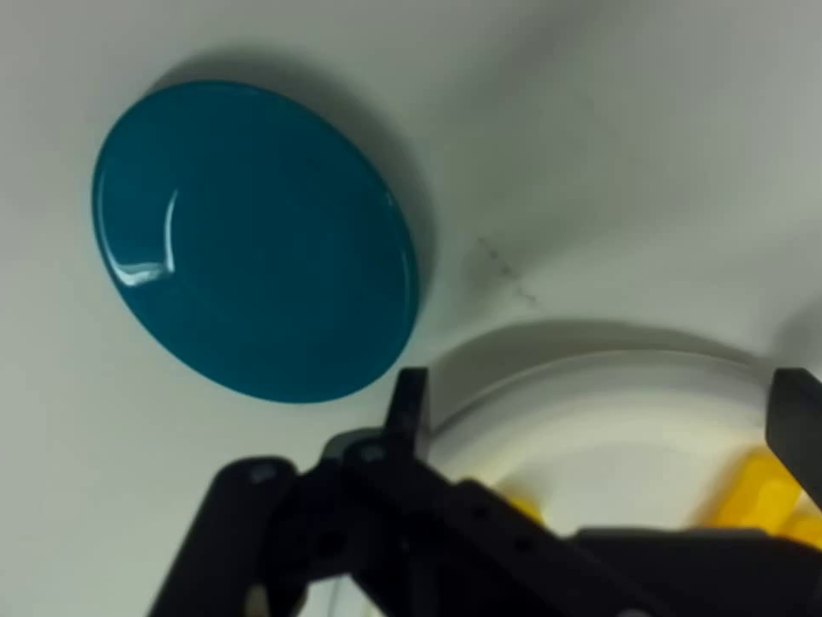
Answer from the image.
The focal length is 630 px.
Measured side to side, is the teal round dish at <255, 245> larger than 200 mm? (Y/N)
N
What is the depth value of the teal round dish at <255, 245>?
Around 18.1 cm.
